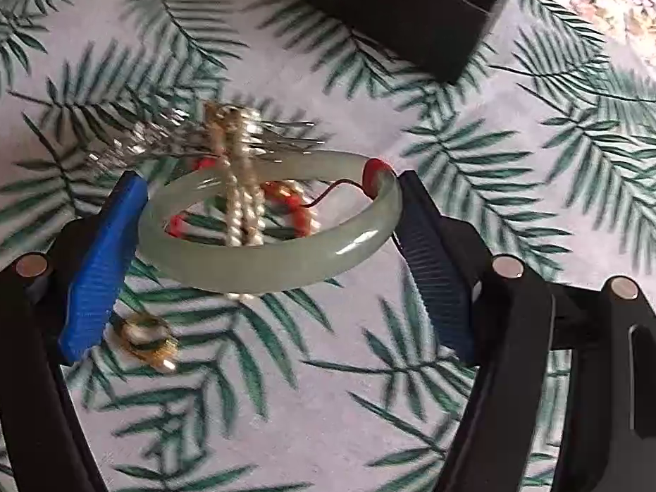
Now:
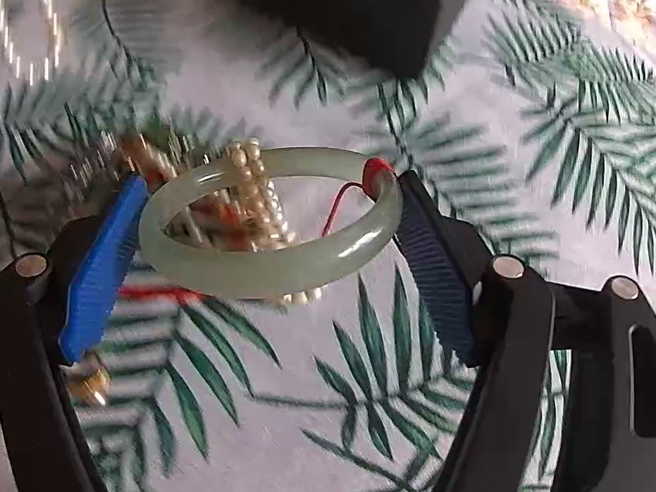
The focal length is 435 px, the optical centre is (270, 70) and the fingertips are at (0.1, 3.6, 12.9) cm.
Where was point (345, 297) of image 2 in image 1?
[387, 276]
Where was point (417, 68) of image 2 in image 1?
[456, 73]
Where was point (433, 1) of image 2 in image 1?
[480, 17]
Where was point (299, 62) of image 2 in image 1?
[350, 59]
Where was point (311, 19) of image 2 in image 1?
[362, 18]
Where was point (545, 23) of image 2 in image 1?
[569, 39]
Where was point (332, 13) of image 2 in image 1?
[382, 15]
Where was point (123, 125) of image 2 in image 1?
[187, 107]
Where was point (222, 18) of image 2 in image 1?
[278, 10]
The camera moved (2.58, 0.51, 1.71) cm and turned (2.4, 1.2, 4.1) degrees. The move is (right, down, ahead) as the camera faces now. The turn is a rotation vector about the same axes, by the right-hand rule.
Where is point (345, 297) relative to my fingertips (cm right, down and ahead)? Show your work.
Match in image 1: (387, 276)
Lens distortion: too large to triangulate
Depth ≈ 14.5 cm
Right of the camera ≈ 2.8 cm
Down from the camera ≈ 8.5 cm
Offset = (right, down, depth) - fingertips = (2.8, 8.5, 14.5) - (0.1, 3.6, 12.9) = (2.7, 4.9, 1.6) cm
Between the fingers? no
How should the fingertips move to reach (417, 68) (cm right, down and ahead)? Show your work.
Match in image 1: (456, 73)
Lens distortion: too large to triangulate
Depth ≈ 21.5 cm
Right of the camera ≈ 7.6 cm
Down from the camera ≈ -0.2 cm
Offset = (right, down, depth) - fingertips = (7.6, -0.2, 21.5) - (0.1, 3.6, 12.9) = (7.5, -3.8, 8.6) cm
Between the fingers? no
